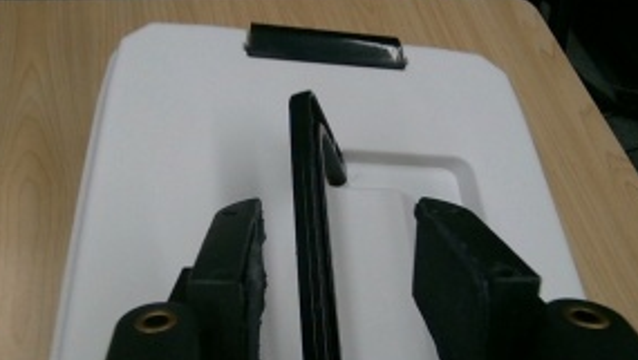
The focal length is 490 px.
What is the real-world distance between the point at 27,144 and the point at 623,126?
156.2 cm

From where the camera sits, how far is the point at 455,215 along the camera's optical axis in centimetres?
9.3

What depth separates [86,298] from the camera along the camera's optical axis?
12.9cm

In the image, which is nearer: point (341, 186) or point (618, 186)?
point (341, 186)

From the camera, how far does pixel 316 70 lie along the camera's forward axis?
0.204m

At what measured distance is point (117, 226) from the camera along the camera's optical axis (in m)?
0.151

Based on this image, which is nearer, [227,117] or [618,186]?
[227,117]

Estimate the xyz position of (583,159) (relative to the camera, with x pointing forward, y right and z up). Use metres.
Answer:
(0.419, 0.222, 0.017)

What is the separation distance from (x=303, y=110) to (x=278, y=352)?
6.7cm

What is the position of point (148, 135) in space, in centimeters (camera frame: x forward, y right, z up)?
(17.2, -6.1, 1.6)

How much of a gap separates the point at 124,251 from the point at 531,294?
0.116 m

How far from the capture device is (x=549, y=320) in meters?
0.069

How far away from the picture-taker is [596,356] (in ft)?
0.200

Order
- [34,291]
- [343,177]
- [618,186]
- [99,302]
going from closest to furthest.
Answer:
1. [99,302]
2. [343,177]
3. [34,291]
4. [618,186]

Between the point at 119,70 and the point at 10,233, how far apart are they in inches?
6.65

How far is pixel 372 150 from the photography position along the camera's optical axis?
189 millimetres

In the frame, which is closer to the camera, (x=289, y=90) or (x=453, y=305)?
(x=453, y=305)

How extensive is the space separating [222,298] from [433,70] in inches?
6.80

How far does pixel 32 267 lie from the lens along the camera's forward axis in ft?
0.916

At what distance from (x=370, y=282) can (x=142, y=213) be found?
0.078 metres

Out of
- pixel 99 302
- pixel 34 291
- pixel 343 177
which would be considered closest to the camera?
pixel 99 302

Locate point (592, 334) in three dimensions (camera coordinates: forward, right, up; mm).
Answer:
(65, 36, -21)

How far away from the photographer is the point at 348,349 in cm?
14.8
